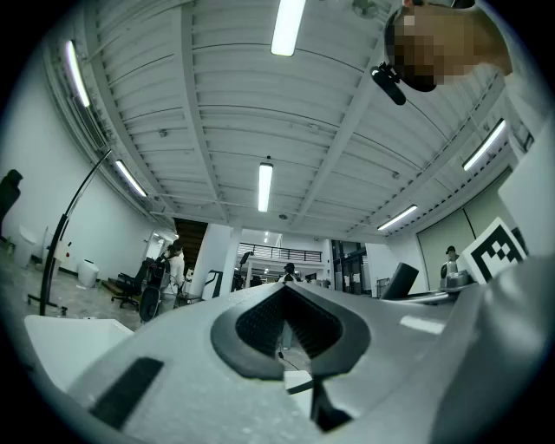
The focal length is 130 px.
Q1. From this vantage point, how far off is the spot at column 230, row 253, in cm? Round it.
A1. around 310cm

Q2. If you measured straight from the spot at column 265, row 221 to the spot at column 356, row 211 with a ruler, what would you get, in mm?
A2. around 2424mm

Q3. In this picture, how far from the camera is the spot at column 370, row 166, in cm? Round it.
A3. around 182cm

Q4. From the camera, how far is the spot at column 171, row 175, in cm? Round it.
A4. around 223cm

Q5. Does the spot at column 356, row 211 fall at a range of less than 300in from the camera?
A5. yes

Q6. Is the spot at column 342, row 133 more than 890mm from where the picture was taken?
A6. yes

